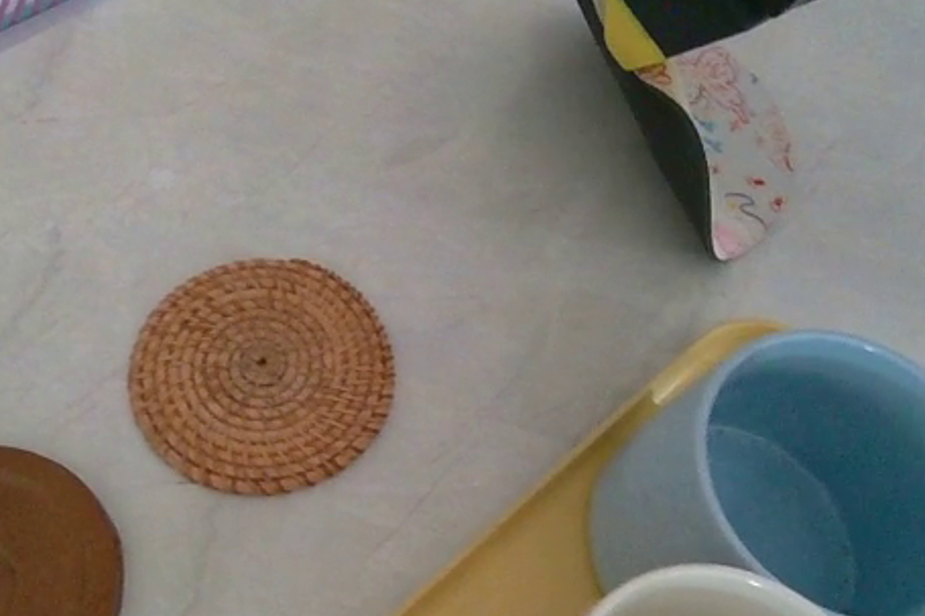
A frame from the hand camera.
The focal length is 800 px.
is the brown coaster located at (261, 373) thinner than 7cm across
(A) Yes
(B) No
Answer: (B) No
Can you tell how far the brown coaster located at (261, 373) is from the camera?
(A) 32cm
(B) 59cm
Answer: (A) 32cm
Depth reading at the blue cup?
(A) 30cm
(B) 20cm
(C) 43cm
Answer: (A) 30cm
